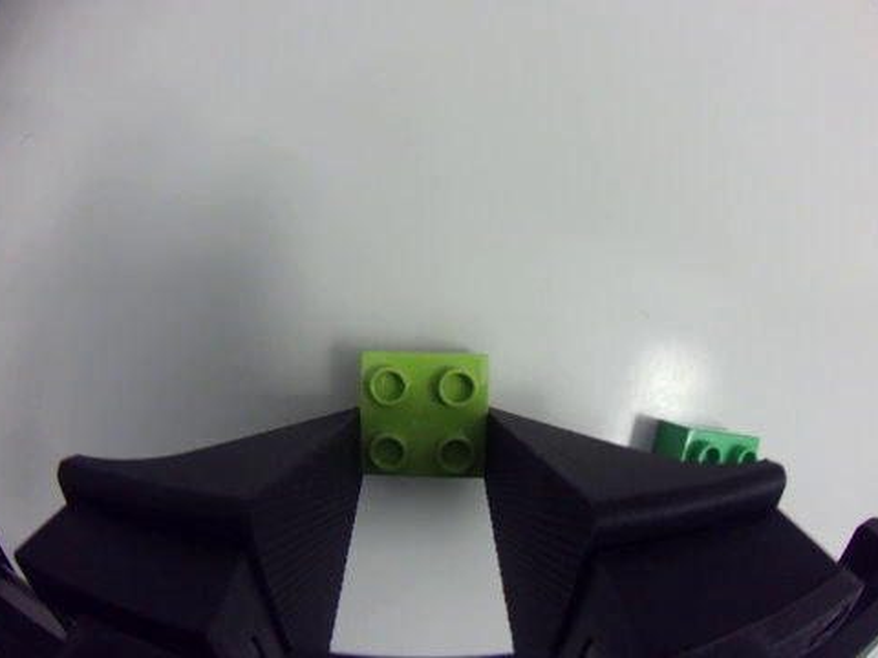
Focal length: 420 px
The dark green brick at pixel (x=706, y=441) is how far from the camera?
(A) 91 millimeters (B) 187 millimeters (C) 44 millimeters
A

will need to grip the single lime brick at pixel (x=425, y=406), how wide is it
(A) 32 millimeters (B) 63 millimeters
A

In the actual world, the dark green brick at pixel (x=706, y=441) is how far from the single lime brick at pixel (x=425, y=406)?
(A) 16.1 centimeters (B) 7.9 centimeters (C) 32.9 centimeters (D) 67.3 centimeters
B

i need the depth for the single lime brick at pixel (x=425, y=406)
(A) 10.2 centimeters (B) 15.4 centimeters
A

